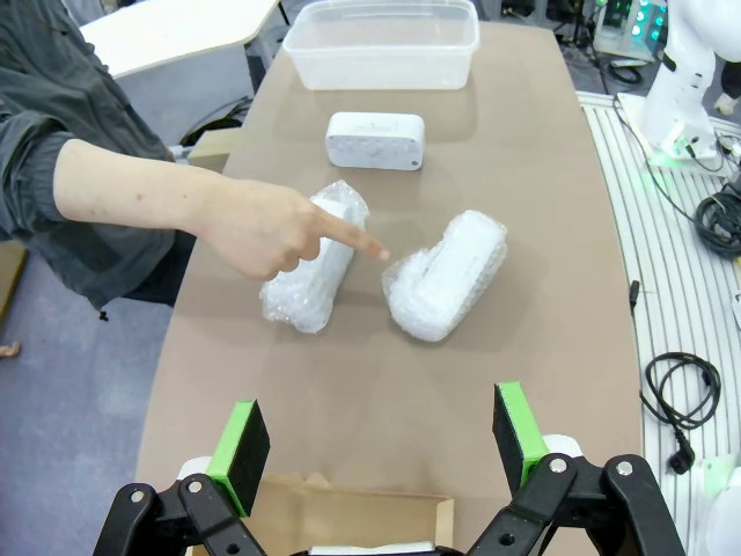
- How long is the bare white clock in actual size in millimeters?
- 135 millimeters
- Need depth of the bare white clock from the camera. Use millimeters.
- 547 millimeters
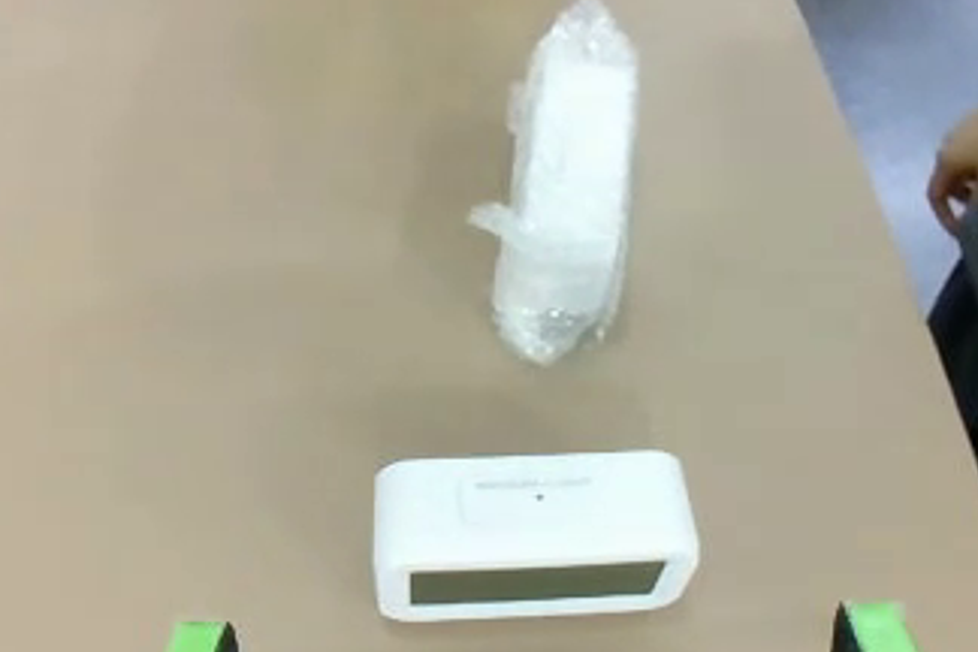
- How long is the bare clock in actual size in millimeters?
- 131 millimeters
- Need depth of the bare clock from the camera. Use millimeters.
- 439 millimeters
